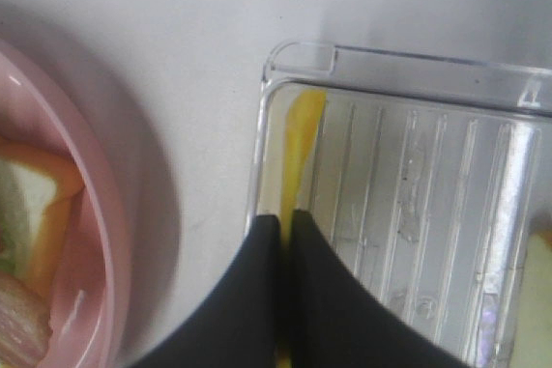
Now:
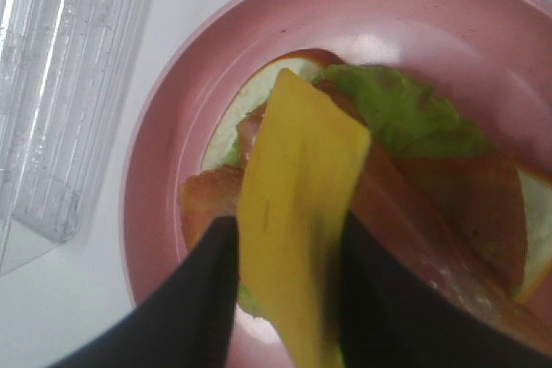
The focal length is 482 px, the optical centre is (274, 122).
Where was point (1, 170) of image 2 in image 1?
out of view
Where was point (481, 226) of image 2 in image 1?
out of view
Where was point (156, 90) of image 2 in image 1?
out of view
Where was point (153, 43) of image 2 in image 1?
out of view
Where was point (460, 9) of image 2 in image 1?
out of view
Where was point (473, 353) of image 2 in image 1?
on the gripper
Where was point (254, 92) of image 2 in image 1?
out of view
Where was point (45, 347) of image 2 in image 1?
out of view
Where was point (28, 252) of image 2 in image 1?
out of view
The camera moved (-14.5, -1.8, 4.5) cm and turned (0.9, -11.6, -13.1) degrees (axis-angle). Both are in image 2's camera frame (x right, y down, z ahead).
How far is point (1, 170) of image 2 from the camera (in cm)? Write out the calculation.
In image 1: out of view, so can't triangulate
Estimated depth ≈ 29.3 cm
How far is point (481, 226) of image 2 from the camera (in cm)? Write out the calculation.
In image 1: out of view, so can't triangulate
Estimated depth ≈ 15.3 cm
